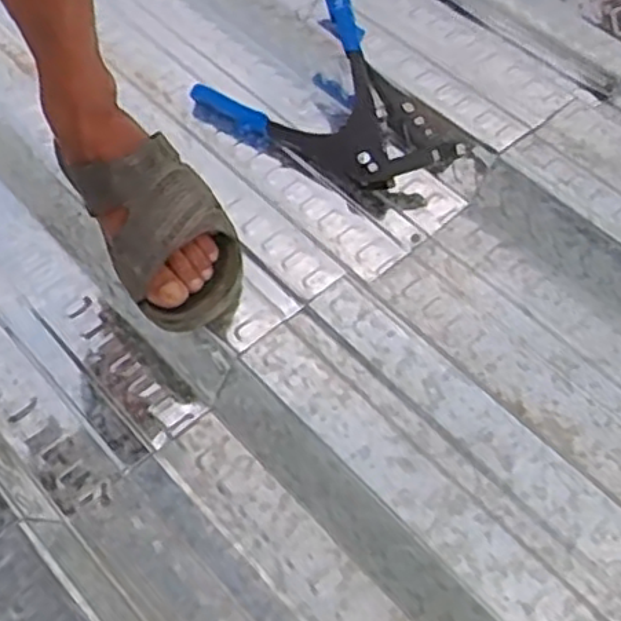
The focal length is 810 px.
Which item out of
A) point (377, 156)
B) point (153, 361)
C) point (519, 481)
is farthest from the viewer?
point (377, 156)

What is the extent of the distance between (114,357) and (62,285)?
93 mm

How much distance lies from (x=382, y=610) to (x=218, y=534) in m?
0.134

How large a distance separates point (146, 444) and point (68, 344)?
0.123 meters

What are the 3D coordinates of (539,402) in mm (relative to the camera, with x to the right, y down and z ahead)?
(195, 79, 703)

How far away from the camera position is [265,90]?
0.939 metres

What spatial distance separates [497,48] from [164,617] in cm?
70.5

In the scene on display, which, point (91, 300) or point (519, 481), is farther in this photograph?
point (91, 300)

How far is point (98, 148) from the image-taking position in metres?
0.652

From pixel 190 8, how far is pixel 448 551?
723 mm

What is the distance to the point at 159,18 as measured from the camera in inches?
38.65

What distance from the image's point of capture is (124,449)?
656 mm

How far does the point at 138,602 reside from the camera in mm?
592

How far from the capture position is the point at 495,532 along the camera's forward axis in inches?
23.10

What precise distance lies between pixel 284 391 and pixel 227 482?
8.6 cm

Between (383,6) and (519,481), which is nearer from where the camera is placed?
(519,481)

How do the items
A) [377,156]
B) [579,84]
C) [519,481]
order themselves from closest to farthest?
1. [519,481]
2. [377,156]
3. [579,84]

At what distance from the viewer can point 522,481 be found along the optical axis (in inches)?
24.00

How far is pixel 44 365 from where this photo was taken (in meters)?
0.695

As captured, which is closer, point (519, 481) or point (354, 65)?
point (519, 481)

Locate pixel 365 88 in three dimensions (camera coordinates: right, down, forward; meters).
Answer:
(0.058, -0.233, 0.847)

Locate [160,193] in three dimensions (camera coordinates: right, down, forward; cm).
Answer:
(-12.6, -9.8, 67.5)

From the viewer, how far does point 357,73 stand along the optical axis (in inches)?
33.60
